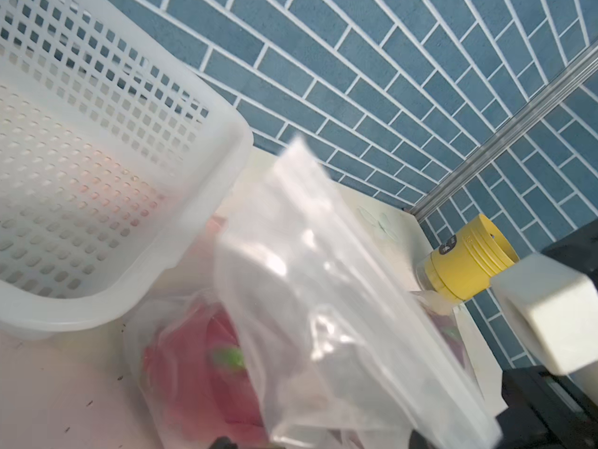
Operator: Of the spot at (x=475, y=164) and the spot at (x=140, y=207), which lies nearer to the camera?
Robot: The spot at (x=140, y=207).
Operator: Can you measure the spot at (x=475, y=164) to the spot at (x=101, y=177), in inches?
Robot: 29.9 inches.
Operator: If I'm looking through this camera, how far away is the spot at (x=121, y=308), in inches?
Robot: 6.6 inches.
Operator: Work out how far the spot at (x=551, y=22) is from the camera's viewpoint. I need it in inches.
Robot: 21.8 inches.
